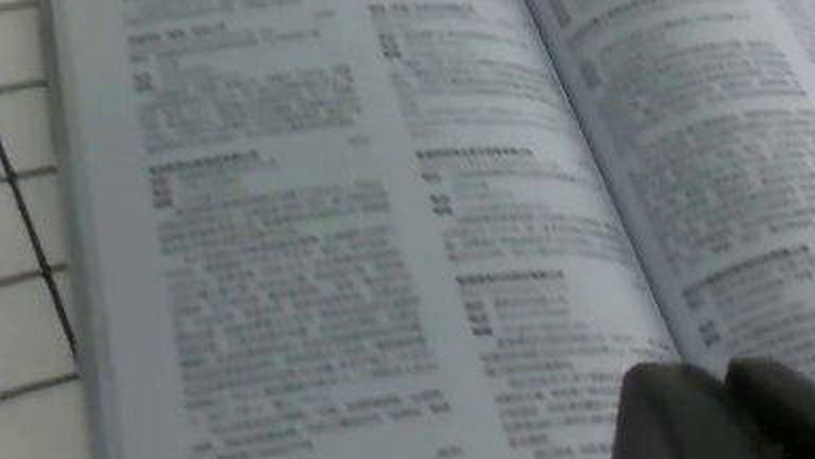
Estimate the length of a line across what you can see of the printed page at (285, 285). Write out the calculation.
True size ~ 19.8 cm
Opposite edges: (85, 307), (628, 249)
Apparent size = sqrt((628 - 85)**2 + (307 - 249)**2) = 546 px
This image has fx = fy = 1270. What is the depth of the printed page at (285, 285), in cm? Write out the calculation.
Distance from the camera = focal length * true size / apparent size = 1270 * 19.8 / 546 = 46.1 cm
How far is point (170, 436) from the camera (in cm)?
39.9
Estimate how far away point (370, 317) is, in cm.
43.9
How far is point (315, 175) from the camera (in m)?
0.475
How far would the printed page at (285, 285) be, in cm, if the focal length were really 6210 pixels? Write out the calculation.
Distance from the camera = focal length * true size / apparent size = 6210 * 19.8 / 546 = 225.2 cm
